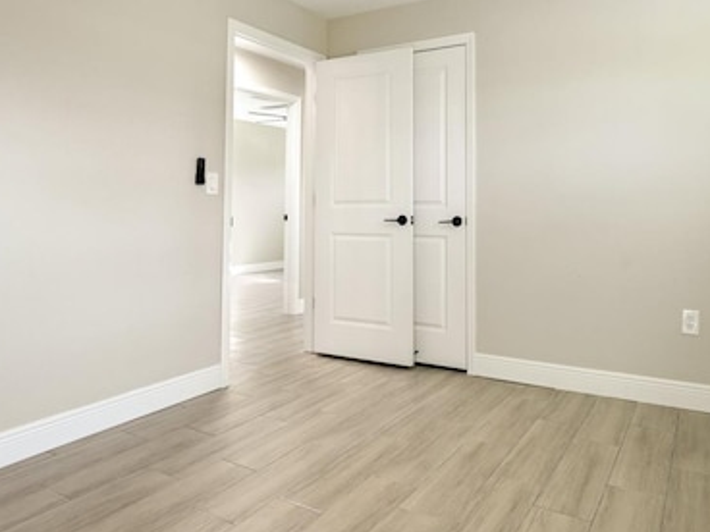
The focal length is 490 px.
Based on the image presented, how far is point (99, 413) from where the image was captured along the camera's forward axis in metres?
2.62

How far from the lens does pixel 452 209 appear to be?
3.16 meters

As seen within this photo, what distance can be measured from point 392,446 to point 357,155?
2.00 metres

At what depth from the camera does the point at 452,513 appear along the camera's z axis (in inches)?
66.8

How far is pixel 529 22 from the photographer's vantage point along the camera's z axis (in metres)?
2.75

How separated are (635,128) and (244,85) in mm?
3465

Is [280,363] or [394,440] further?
[280,363]

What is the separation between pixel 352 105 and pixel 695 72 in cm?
217

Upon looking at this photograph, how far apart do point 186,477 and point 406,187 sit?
2.00 m

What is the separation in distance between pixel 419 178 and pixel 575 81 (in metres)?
1.18

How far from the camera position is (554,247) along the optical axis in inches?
109

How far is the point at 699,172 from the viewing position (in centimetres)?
226

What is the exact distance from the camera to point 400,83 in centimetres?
321

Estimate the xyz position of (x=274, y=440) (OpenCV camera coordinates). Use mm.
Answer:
(-324, 772, 2377)

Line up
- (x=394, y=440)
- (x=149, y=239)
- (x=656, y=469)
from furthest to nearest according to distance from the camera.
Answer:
(x=149, y=239) > (x=394, y=440) > (x=656, y=469)

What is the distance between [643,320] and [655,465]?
879mm

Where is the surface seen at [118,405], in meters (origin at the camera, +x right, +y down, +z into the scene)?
(-1.10, 0.66, 2.69)

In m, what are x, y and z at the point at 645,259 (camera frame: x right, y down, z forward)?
(1.61, -0.04, 2.46)

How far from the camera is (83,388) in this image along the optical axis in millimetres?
2574

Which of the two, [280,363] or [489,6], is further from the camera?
[280,363]

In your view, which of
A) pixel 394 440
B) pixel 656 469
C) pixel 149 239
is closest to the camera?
pixel 656 469

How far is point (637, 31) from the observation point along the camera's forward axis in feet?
7.81

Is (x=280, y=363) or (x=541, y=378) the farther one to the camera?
(x=280, y=363)
